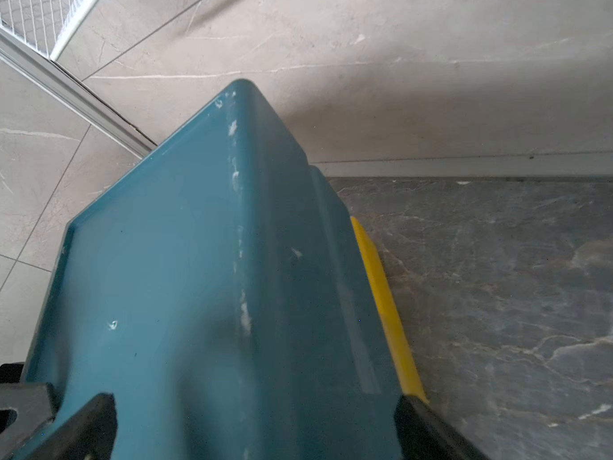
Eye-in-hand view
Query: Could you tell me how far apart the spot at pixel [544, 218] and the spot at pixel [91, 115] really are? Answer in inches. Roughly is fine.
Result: 26 inches
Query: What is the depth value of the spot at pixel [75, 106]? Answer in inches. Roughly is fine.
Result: 19 inches
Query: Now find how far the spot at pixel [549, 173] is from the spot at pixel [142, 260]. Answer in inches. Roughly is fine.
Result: 13 inches
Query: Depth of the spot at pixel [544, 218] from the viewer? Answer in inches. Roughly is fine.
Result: 11 inches
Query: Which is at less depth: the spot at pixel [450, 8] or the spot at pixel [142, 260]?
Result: The spot at pixel [142, 260]
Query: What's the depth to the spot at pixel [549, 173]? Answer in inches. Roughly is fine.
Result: 11 inches
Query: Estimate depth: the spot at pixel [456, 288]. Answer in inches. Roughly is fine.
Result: 11 inches
